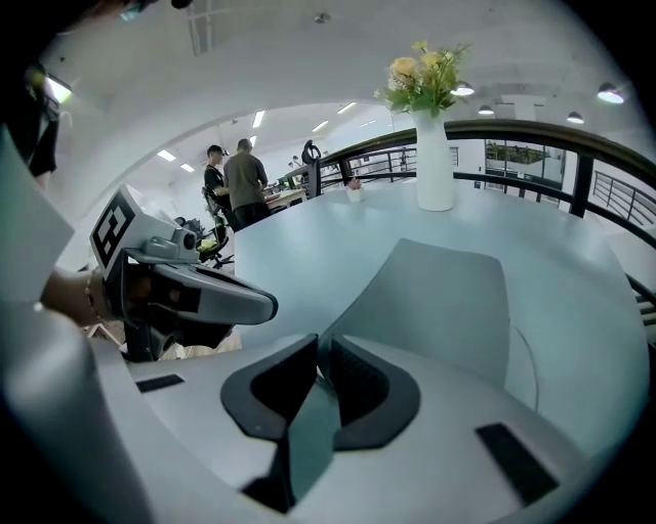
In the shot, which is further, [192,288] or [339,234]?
[339,234]

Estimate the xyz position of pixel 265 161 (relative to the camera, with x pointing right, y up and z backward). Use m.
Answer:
(-2.105, 3.320, -4.508)

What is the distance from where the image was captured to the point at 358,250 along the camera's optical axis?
28.4 centimetres

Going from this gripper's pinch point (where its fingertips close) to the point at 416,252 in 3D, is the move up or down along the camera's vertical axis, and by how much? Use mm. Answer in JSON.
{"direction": "up", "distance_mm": 63}

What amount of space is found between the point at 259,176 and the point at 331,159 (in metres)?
0.81

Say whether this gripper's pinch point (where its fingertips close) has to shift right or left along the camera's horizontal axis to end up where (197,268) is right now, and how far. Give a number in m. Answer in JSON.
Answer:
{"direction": "left", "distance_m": 0.130}

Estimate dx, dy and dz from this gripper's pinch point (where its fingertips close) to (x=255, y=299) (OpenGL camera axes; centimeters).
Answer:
(-5.1, 2.1, -0.7)

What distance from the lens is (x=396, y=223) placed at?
0.33 meters

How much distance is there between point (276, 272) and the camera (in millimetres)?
300

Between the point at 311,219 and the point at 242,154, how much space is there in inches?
57.64

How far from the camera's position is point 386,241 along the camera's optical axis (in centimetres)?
28.3

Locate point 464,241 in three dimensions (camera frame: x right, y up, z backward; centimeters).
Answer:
(23.7, 3.2, -21.6)

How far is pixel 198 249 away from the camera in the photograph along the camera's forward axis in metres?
1.95

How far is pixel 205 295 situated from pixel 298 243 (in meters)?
0.30

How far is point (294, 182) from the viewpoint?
243.7cm

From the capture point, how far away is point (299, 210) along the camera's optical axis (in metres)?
0.70

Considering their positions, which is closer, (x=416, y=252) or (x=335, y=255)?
(x=416, y=252)

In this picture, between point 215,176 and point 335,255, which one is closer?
point 335,255

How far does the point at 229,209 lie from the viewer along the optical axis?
5.802ft

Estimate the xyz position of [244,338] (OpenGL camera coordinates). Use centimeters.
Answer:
(-11.4, -10.8, -18.2)

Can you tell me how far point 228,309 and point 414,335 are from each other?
0.16 meters

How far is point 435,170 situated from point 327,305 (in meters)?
0.38

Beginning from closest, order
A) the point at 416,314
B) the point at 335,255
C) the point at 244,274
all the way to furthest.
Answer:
the point at 416,314, the point at 335,255, the point at 244,274

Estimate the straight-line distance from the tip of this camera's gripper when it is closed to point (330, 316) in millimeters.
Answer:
78

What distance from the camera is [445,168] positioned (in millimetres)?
274

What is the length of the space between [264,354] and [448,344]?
0.14 metres

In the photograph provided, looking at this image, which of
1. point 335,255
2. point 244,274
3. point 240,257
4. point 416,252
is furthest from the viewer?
point 240,257
